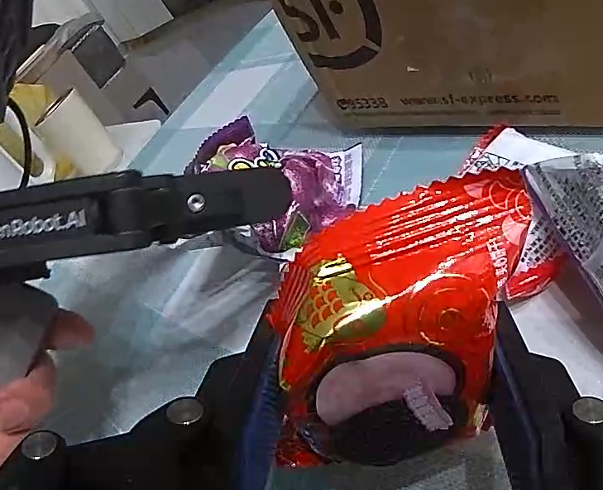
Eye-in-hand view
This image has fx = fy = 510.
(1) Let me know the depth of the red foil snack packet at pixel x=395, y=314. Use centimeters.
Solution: 9.6cm, roughly.
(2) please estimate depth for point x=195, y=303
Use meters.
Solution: I'd say 0.254m.
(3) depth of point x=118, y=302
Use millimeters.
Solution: Roughly 295mm.
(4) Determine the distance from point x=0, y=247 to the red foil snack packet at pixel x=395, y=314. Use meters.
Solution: Somewhere around 0.099m.
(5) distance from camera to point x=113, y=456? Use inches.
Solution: Roughly 3.1in from the viewpoint.
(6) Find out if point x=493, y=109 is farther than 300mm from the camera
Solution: no
